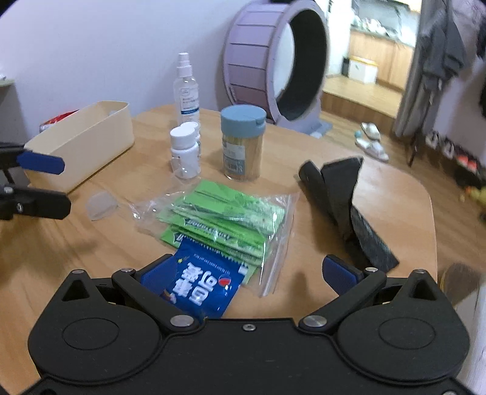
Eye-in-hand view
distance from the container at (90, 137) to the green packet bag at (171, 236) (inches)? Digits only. 7.5
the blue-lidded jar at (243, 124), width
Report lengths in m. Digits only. 0.044
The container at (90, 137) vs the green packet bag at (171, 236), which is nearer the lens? green packet bag
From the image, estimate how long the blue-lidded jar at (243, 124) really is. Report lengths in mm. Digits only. 89
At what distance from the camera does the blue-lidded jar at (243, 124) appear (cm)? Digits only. 21.9
